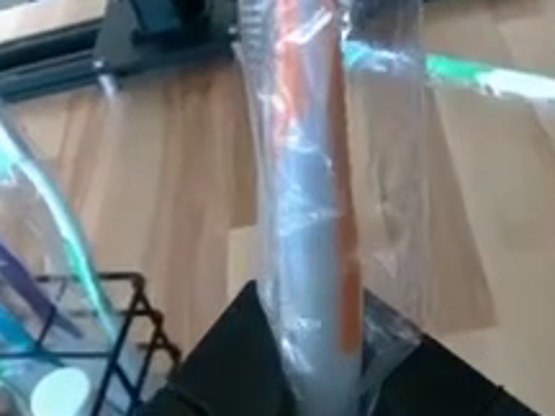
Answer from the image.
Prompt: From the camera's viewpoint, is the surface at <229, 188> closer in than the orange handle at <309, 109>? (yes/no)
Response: No.

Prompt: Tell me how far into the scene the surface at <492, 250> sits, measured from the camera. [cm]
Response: 42.2 cm.

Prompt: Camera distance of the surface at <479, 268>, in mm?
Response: 415 mm.

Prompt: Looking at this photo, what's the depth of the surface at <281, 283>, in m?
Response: 0.082 m.

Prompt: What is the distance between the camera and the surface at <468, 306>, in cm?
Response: 40.0 cm.

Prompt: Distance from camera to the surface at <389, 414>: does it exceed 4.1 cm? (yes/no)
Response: Yes.

